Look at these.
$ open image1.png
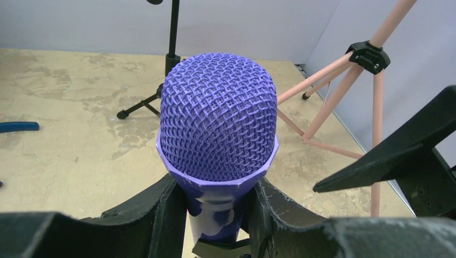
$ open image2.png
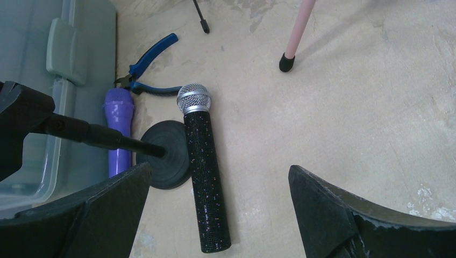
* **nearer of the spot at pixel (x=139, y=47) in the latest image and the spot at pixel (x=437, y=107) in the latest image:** spot at pixel (x=437, y=107) in the latest image
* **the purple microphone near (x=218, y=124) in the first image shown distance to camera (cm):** 7.6
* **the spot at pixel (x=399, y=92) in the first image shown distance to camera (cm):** 55.1
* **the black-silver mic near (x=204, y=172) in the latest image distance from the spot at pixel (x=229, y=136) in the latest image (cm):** 6.9
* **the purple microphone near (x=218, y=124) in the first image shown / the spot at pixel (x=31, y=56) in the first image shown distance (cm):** 65.8
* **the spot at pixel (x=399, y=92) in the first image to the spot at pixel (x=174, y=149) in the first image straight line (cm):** 64.0
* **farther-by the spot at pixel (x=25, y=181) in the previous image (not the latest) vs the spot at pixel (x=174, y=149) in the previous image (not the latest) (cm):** 26.4
